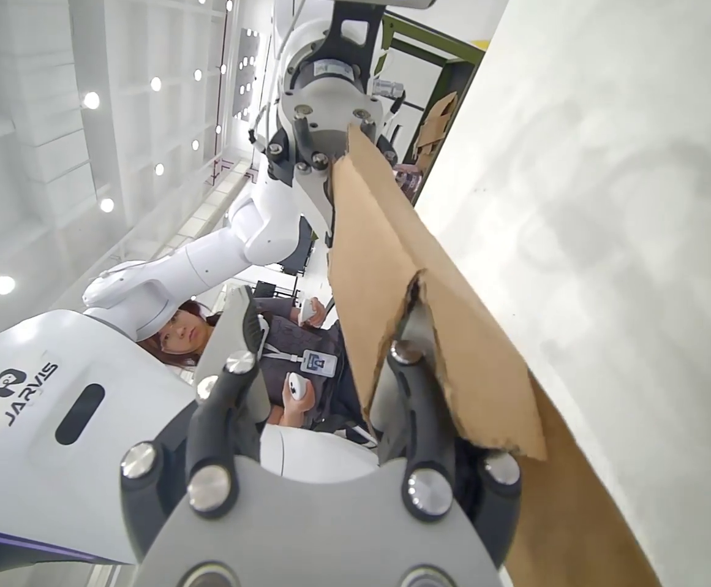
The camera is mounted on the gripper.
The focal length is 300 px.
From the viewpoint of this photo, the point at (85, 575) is 2905 mm away.
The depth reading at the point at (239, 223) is 448 mm.
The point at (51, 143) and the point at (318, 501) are 5546 mm apart.
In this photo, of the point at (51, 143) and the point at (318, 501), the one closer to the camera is the point at (318, 501).
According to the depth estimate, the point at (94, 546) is 268 mm from the camera.
